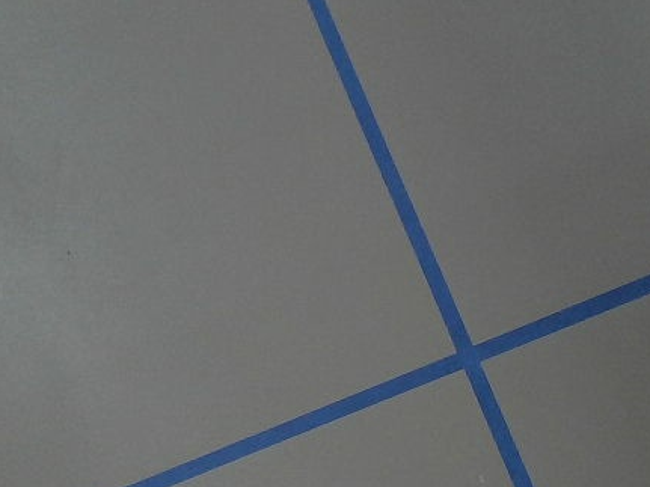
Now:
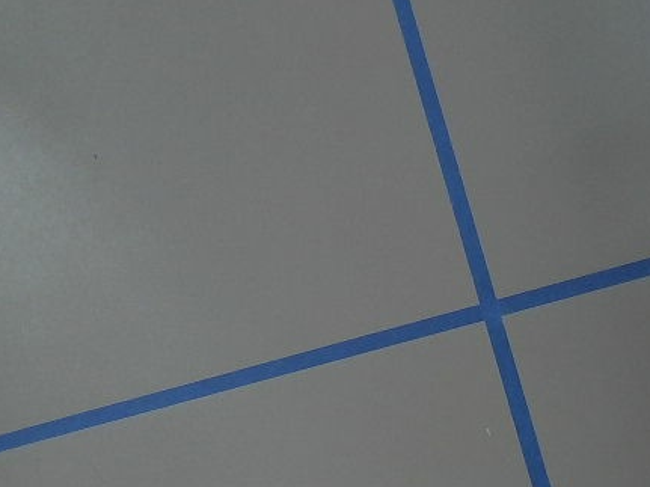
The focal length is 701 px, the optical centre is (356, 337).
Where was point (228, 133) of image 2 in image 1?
[192, 213]
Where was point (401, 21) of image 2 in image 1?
[345, 79]
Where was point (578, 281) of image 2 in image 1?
[552, 317]
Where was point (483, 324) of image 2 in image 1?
[463, 373]
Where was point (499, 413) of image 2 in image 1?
[490, 460]
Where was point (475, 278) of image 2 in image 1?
[449, 327]
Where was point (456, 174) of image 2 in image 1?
[417, 225]
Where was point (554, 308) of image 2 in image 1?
[531, 347]
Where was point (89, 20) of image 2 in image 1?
[47, 120]
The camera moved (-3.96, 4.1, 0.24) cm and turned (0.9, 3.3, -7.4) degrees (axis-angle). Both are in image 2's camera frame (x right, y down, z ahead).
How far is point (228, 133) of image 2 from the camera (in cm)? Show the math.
Same point in image 1: (192, 213)
Lens distortion: small
Without the rotation = (192, 213) rotated by (-0.9, -3.3, 7.4) degrees = (166, 200)
Disparity in y = 200 − 133 = 67 px
Pixels from centre = 200 − 337 = -137 px
Depth = (focal length × move down − pixels from centre × move ahead) / disparity = (701 × 4.1 − (-137) × 0.24) / 67 = (2874.1 − (-32.88)) / 67 = 2906.98 / 67 = 43.4 cm
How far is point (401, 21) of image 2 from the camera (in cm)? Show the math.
Same point in image 1: (345, 79)
Lens distortion: small
Without the rotation = (345, 79) rotated by (-0.9, -3.3, 7.4) degrees = (337, 89)
Disparity in y = 89 − 21 = 68 px
Pixels from centre = 89 − 337 = -248 px
Depth = (focal length × move down − pixels from centre × move ahead) / disparity = (701 × 4.1 − (-248) × 0.24) / 68 = (2874.1 − (-59.52)) / 68 = 2933.62 / 68 = 43.1 cm
